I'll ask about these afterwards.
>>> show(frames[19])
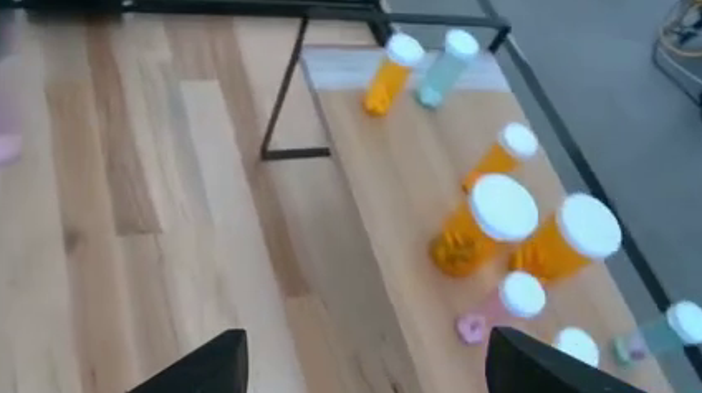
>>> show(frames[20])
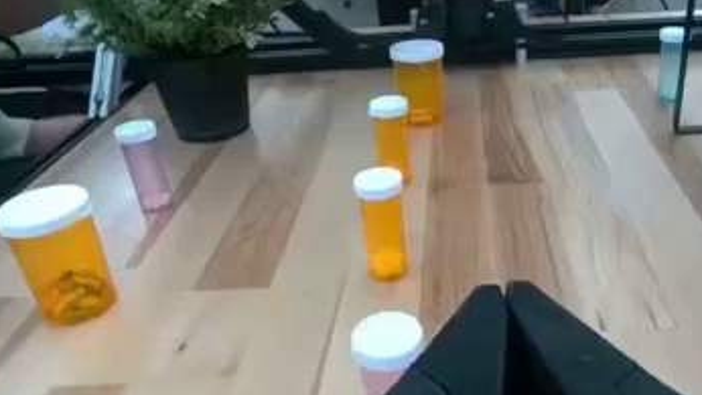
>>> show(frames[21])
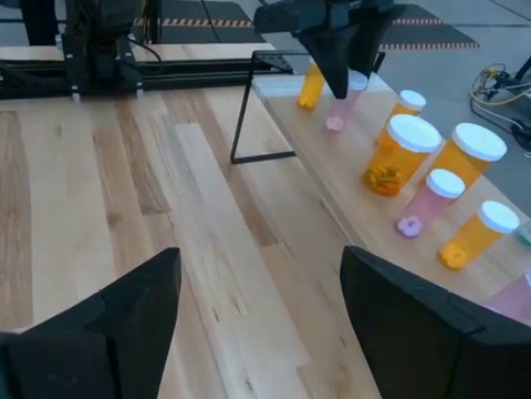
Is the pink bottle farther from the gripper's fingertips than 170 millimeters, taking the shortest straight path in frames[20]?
Yes
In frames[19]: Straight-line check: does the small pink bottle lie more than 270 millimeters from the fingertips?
No
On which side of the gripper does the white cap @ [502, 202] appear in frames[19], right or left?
right
